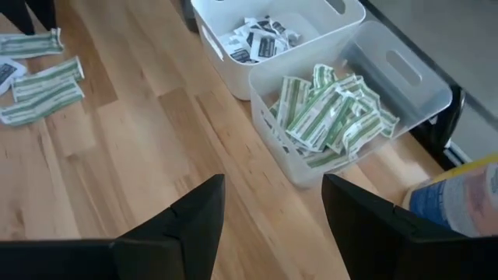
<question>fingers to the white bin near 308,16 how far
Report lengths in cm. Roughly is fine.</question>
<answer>37</answer>
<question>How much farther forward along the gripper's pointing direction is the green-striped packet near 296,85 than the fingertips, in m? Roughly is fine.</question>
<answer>0.21</answer>
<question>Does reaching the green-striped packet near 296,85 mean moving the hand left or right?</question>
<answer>right</answer>
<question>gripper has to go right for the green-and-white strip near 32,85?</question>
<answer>no</answer>
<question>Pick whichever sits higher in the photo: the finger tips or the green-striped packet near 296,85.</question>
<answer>the green-striped packet near 296,85</answer>
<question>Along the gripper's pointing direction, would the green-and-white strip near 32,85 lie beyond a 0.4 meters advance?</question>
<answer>no</answer>
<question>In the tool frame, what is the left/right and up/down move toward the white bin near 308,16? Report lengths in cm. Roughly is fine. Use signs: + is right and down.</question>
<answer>8, -10</answer>
